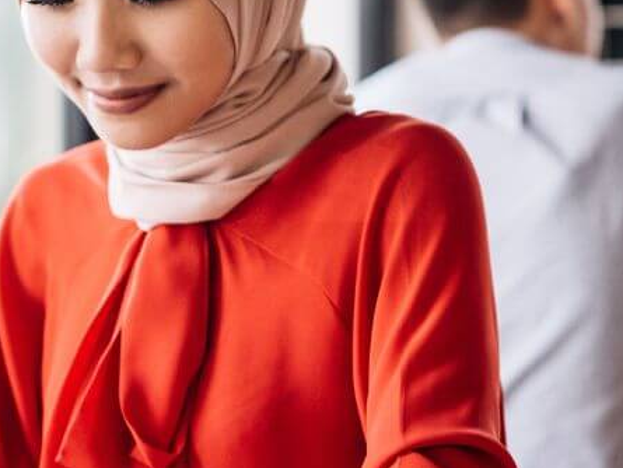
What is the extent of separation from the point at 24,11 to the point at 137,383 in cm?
28

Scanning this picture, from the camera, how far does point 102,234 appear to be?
56.7 inches

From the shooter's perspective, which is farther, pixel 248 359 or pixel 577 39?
pixel 577 39

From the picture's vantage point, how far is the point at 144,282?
1.37 metres

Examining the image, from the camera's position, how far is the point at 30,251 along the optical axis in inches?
58.2

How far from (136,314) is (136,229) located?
81 millimetres

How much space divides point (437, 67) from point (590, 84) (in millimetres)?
211

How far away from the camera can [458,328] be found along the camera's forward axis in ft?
4.20

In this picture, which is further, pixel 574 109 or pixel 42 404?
pixel 574 109

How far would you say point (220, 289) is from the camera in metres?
1.37

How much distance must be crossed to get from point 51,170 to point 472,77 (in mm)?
998

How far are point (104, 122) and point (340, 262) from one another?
0.63ft

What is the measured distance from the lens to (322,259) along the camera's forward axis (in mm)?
1343

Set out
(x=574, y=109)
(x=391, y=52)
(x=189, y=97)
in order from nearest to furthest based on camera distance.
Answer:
(x=189, y=97), (x=574, y=109), (x=391, y=52)

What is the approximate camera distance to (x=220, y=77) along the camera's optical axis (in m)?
1.35

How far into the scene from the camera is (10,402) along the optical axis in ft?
4.83

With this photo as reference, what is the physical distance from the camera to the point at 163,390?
135 centimetres

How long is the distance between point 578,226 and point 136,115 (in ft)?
3.42

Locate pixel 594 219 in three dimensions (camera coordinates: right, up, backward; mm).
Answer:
(334, 17, -2276)

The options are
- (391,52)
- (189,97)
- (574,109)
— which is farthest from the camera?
(391,52)

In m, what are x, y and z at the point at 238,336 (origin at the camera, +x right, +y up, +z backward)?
(-0.05, -0.07, -1.35)

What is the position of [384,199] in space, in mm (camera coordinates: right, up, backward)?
(51, 24, -1338)
